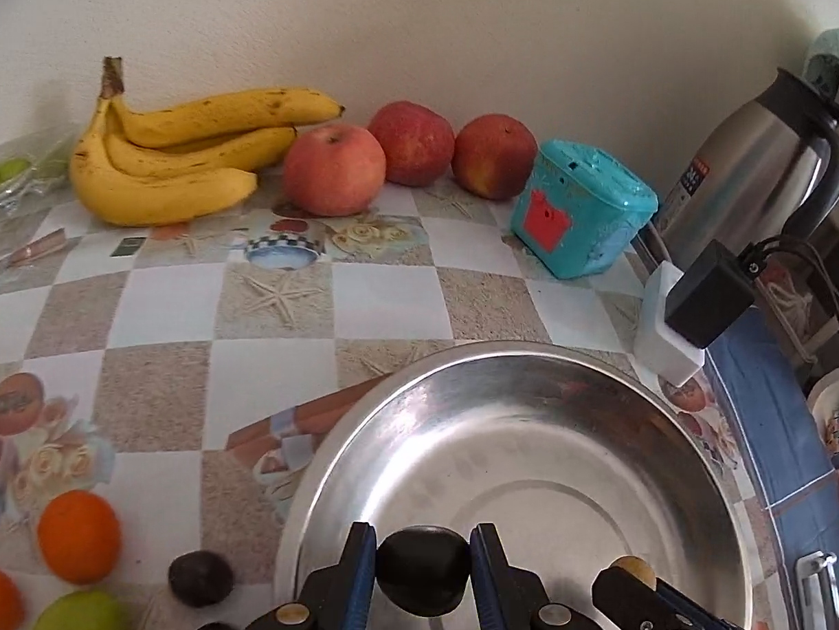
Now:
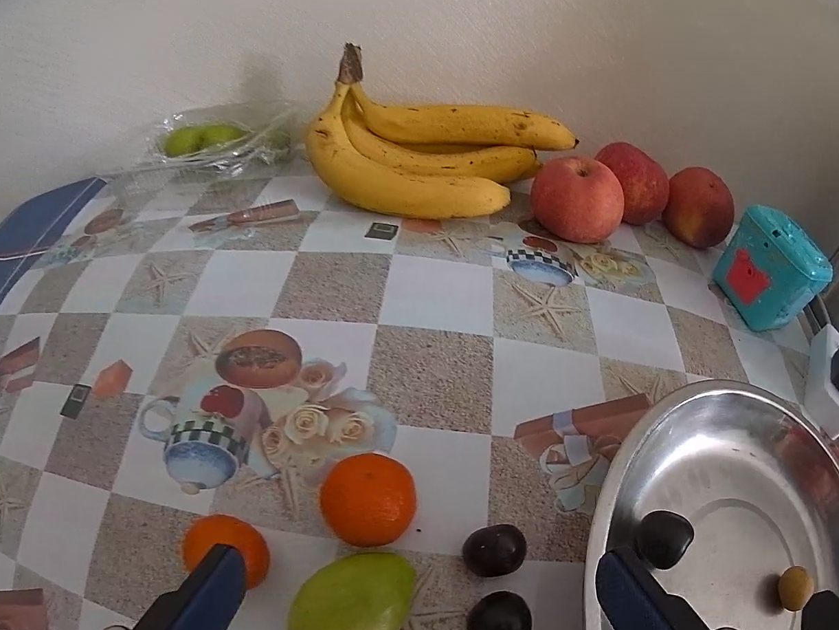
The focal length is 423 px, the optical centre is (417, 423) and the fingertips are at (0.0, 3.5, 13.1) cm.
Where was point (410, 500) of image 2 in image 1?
[109, 533]
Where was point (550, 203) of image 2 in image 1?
[294, 180]
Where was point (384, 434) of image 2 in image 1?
[105, 464]
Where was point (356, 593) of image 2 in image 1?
out of view
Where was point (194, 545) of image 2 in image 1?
out of view
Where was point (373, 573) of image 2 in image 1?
[77, 611]
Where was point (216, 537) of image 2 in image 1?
out of view
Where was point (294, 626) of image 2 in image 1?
out of view
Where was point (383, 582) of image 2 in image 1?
[85, 620]
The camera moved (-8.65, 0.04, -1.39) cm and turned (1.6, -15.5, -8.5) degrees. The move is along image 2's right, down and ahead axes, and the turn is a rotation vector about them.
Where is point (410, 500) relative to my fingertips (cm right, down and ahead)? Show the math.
Match in image 1: (109, 533)
Lens distortion: too large to triangulate
Depth ≈ 16.8 cm
Right of the camera = (x − centre x) × depth / focal length = (410 − 417) × 16.8 / 423 = -0.3 cm
Down from the camera = (y − centre y) × depth / focal length = (500 − 423) × 16.8 / 423 = 3.1 cm
From the fingertips = (right, down, depth) − fingertips = (-0.3, 3.1, 16.8) − (0.0, 3.5, 13.1) = (-0.3, -0.4, 3.7) cm
Between the fingers? no
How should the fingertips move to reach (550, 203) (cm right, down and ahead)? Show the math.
Match in image 1: (294, 180)
Lens distortion: too large to triangulate
Depth ≈ 26.8 cm
Right of the camera ≈ 9.6 cm
Down from the camera ≈ -16.0 cm
From the fingertips = (right, down, depth) − fingertips = (9.6, -16.0, 26.8) − (0.0, 3.5, 13.1) = (9.6, -19.5, 13.7) cm
Between the fingers? no
